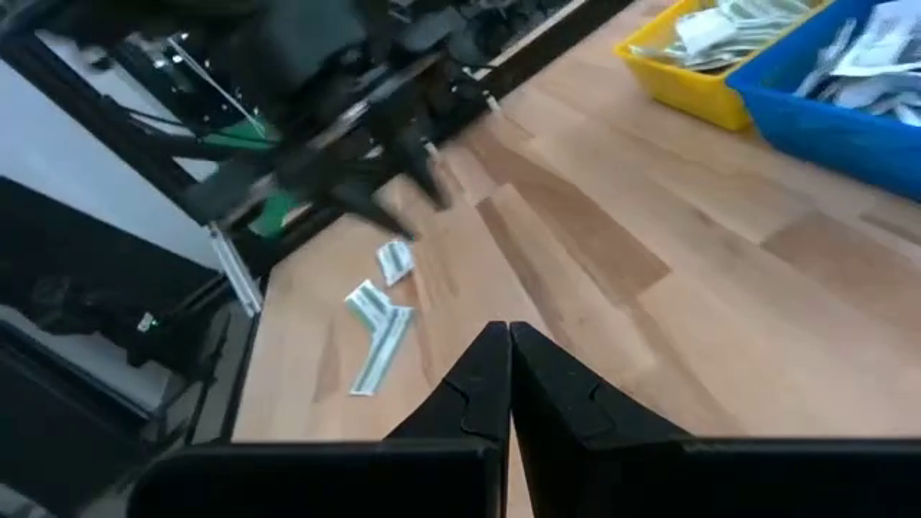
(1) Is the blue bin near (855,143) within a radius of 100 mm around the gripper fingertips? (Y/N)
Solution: N
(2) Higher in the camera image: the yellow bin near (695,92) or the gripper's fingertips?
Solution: The yellow bin near (695,92)
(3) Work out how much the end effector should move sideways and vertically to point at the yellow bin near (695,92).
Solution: Right by 158 mm, up by 51 mm
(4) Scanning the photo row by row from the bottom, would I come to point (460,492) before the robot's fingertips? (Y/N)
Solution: Y
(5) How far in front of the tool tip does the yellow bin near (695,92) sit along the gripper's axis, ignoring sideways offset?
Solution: 273 mm
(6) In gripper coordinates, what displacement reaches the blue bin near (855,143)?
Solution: Right by 191 mm, up by 28 mm, forward by 153 mm
